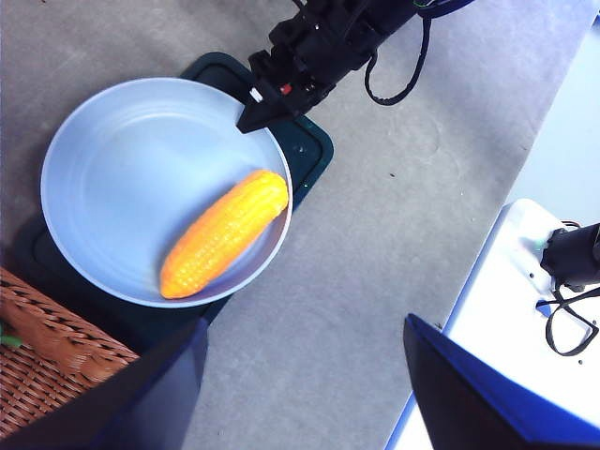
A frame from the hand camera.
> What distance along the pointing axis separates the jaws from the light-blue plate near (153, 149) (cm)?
28.7 centimeters
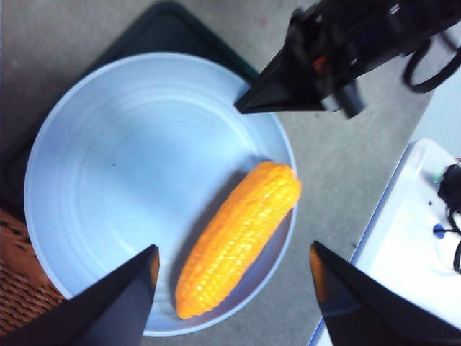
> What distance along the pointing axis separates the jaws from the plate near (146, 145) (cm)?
17.9 centimeters
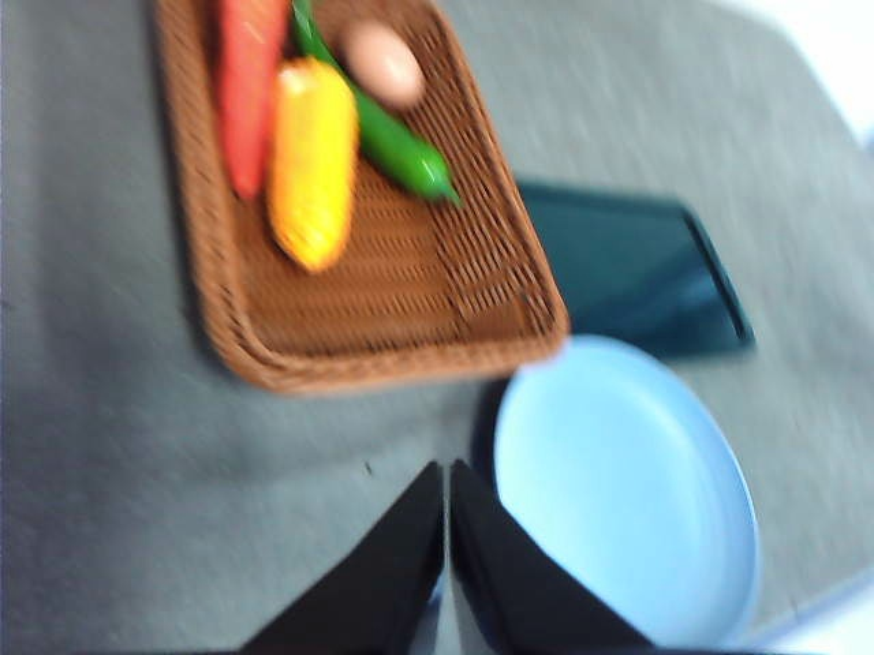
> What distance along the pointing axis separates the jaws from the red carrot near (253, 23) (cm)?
28.5 centimeters
